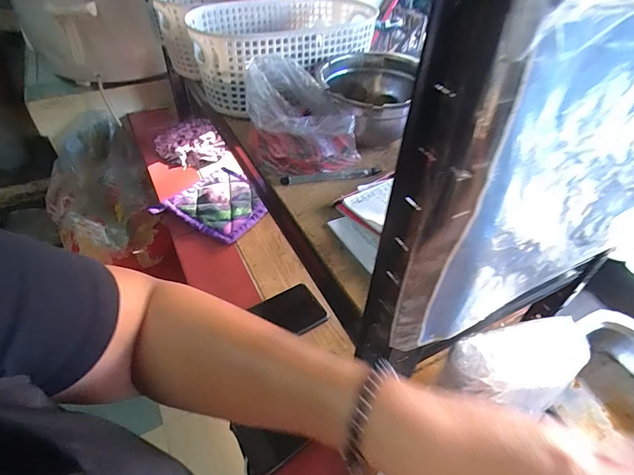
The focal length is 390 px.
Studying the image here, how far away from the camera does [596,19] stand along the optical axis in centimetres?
14.7

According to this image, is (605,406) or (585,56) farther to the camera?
(605,406)

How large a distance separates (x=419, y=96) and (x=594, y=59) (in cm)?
7.5

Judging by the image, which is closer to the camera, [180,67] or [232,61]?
[232,61]

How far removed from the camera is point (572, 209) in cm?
27.1

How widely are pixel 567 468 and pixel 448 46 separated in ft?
0.611

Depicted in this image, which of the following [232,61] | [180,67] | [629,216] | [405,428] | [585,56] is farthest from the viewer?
[180,67]

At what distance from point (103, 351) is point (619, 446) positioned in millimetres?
607

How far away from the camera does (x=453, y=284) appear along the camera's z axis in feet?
0.791

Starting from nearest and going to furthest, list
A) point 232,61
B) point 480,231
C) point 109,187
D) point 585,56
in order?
point 585,56 → point 480,231 → point 232,61 → point 109,187

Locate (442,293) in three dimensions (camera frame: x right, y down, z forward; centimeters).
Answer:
(8.0, 3.6, 24.6)

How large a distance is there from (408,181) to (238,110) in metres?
0.416

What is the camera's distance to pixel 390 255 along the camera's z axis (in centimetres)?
25.4

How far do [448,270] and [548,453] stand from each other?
9.9 centimetres

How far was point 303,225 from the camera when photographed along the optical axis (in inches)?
16.24

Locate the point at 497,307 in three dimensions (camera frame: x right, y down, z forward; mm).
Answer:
(140, 54, 301)

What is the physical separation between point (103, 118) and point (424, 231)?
3.478ft

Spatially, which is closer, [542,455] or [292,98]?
[542,455]

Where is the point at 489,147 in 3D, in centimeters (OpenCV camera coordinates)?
(7.5, -3.9, 16.7)

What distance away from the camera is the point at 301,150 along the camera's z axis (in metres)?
0.466

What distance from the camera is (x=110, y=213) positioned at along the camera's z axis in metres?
1.100

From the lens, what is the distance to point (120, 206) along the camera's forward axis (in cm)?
107.8

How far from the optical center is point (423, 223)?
0.203 meters
